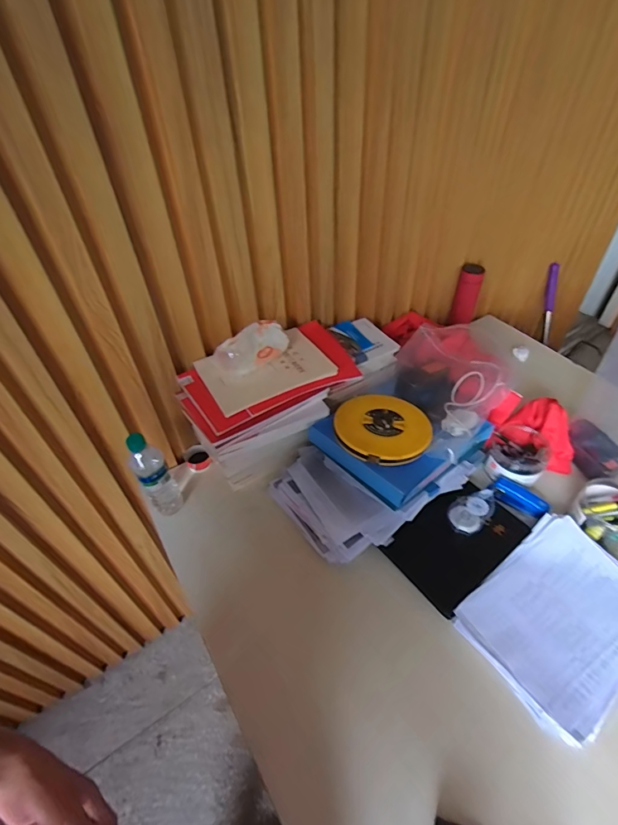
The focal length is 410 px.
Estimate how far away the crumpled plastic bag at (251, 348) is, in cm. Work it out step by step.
Edge pixels: (218, 366), (284, 330)
Actual size ≈ 14.6 cm
Apparent size = √((284 - 218)² + (366 - 330)²) = 75 px
Distance = focal length · actual size / apparent size = 410 · 14.6 / 75 = 79.8 cm
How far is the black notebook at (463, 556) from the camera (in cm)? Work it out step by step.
Edge pixels: (531, 520), (443, 616)
Actual size ≈ 25.1 cm
Apparent size = √((531 - 443)² + (616 - 520)²) = 130 px
Distance = focal length · actual size / apparent size = 410 · 25.1 / 130 = 79.2 cm
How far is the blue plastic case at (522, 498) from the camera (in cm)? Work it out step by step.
Edge pixels: (490, 484), (547, 513)
Actual size ≈ 13.6 cm
Apparent size = √((547 - 490)² + (513 - 484)²) = 64 px
Distance = focal length · actual size / apparent size = 410 · 13.6 / 64 = 87.1 cm
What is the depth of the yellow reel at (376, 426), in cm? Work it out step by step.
Edge pixels: (333, 429), (432, 429)
Actual size ≈ 19.3 cm
Apparent size = 432 - 333 = 99 px
Distance = focal length · actual size / apparent size = 410 · 19.3 / 99 = 79.9 cm
